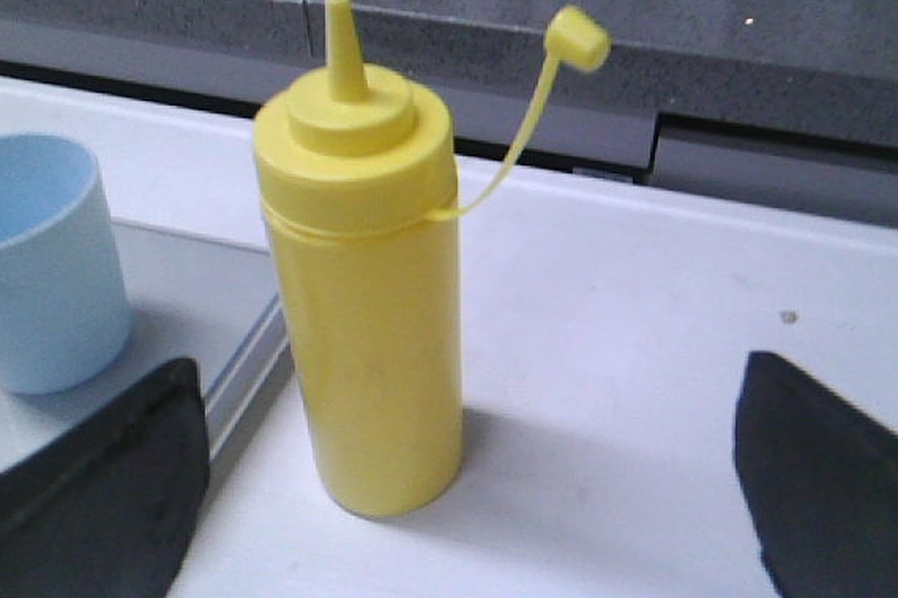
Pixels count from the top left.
Q1. Rotate the picture so its right edge becomes the top. Is the bottle at 354,144 now below or above the cup?
A1. Above

Q2. If the arm is centered on the bottle at 354,144 and needs to be centered on the cup, does it move left or right in the camera view?
A2. Left

